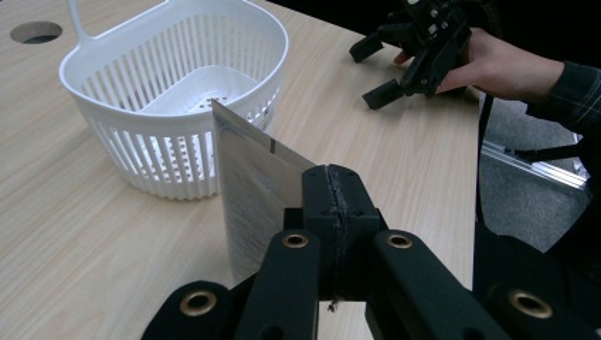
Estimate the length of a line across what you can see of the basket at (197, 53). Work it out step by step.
Physical span: about 12.6 cm
Edges: (74, 99), (277, 99)
Span in the image = 277 - 74 = 203 px
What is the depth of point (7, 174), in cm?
24.2
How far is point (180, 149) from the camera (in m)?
0.19
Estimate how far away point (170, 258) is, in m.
0.22
